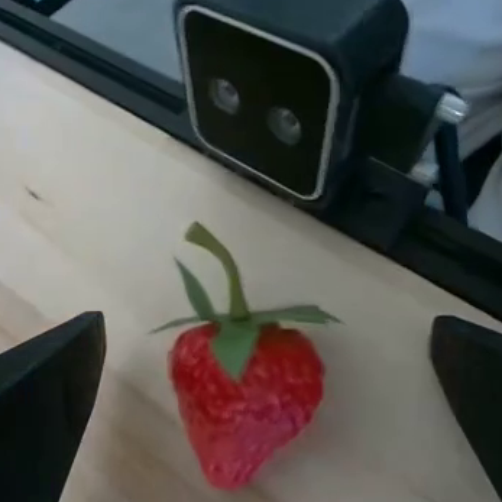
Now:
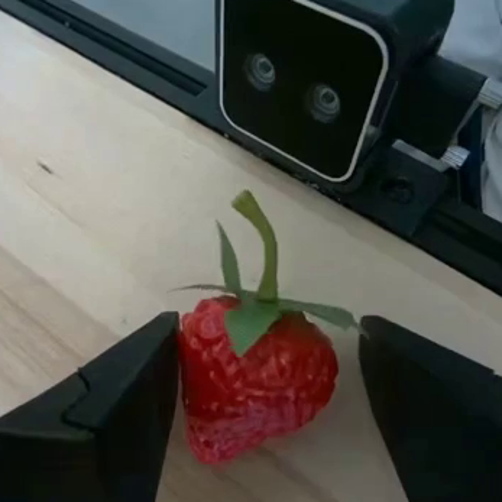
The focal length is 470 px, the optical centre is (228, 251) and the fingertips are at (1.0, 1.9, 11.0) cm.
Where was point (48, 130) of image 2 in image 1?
[37, 156]
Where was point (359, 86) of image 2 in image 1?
[313, 110]
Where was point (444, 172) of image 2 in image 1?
[421, 184]
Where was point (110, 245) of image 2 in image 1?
[93, 268]
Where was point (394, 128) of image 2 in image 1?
[363, 144]
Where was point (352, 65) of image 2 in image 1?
[304, 90]
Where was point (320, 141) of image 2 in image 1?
[288, 161]
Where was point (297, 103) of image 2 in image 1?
[262, 126]
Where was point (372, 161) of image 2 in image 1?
[345, 175]
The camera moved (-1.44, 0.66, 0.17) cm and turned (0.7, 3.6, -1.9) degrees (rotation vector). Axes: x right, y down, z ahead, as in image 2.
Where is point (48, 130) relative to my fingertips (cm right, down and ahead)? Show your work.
Same point in image 1: (37, 156)
Lens distortion: small
Without the rotation = (37, 156) rotated by (-0.7, -3.6, 1.9) degrees = (5, 152)
Shift in x = 5 - 48 = -43 px
Pixels from centre = 5 - 228 = -223 px
Depth = (focal length × move right - pixels from centre × move ahead) / shift = (470 × (-1.44) - (-223) × 0.17) / (-43) = (-676.8 - (-37.91)) / (-43) = -638.89 / (-43) = 14.9 cm
Right of the camera = (x - centre x) × depth / focal length = (48 - 228) × 14.9 / 470 = -5.7 cm
Down from the camera = (y - centre y) × depth / focal length = (130 - 251) × 14.9 / 470 = -3.8 cm
Offset = (right, down, depth) - fingertips = (-5.7, -3.8, 14.9) - (1.0, 1.9, 11.0) = (-6.7, -5.7, 3.9) cm
Between the fingers? no
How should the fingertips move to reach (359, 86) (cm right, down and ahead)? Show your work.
Same point in image 1: (313, 110)
Lens distortion: small
Without the rotation = (313, 110) rotated by (-0.7, -3.6, 1.9) degrees = (287, 120)
Shift in x = 287 - 359 = -72 px
Pixels from centre = 287 - 228 = 59 px
Depth = (focal length × move right - pixels from centre × move ahead) / shift = (470 × (-1.44) - 59 × 0.17) / (-72) = (-676.8 - 10.03) / (-72) = -686.83 / (-72) = 9.5 cm
Right of the camera = (x - centre x) × depth / focal length = (359 - 228) × 9.5 / 470 = 2.6 cm
Down from the camera = (y - centre y) × depth / focal length = (86 - 251) × 9.5 / 470 = -3.3 cm
Offset = (right, down, depth) - fingertips = (2.6, -3.3, 9.5) - (1.0, 1.9, 11.0) = (1.6, -5.2, -1.5) cm
Between the fingers? no
